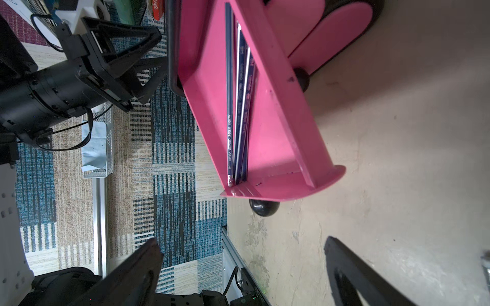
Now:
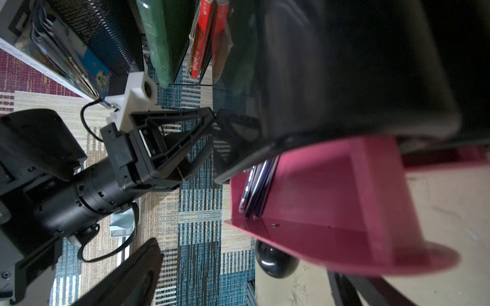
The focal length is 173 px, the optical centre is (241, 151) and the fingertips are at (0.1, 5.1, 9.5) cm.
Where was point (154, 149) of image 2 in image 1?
[105, 49]
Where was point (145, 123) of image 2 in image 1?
[97, 28]
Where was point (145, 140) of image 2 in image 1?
[97, 40]
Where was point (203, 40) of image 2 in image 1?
out of view
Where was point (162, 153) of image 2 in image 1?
[112, 53]
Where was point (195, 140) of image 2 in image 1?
[143, 50]
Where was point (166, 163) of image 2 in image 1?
[116, 60]
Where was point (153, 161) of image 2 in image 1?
[104, 56]
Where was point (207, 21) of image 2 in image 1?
out of view
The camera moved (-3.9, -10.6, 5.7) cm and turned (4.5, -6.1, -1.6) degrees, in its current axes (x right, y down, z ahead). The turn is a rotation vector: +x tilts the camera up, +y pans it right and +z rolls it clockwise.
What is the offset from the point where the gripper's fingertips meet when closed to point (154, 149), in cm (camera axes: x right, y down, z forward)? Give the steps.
In image 1: (105, 49)
Lens distortion: small
Corrected for the turn = (105, 49) rotated by (-4.5, 6.1, 1.6) degrees = (140, 70)
Shift in y = 70 - 149 = -79 px
Pixels from centre = 70 - 151 = -81 px
Depth = (focal length × move down - pixels from centre × move ahead) / shift = (173 × (-10.6) - (-81) × 5.7) / (-79) = (-1833.8 - (-461.7)) / (-79) = -1372.1 / (-79) = 17.4 cm
Right of the camera = (x - centre x) × depth / focal length = (154 - 241) × 17.4 / 173 = -8.8 cm
Down from the camera = (y - centre y) × depth / focal length = (149 - 151) × 17.4 / 173 = -0.2 cm
Offset = (right, down, depth) - fingertips = (-8.8, -0.2, 17.4) - (0.1, 5.1, 9.5) = (-8.9, -5.3, 7.9) cm
Would closing now pinch that exact spot? no
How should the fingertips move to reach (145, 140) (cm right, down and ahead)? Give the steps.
In image 1: (97, 40)
Lens distortion: small, but non-square pixels can throw off triangulation
Estimated depth ≈ 16.3 cm
Right of the camera = (x - centre x) × depth / focal length = (145 - 241) × 16.3 / 173 = -9.0 cm
Down from the camera = (y - centre y) × depth / focal length = (140 - 151) × 16.3 / 173 = -1.0 cm
Offset = (right, down, depth) - fingertips = (-9.0, -1.0, 16.3) - (0.1, 5.1, 9.5) = (-9.1, -6.1, 6.8) cm
Would closing now pinch that exact spot? no
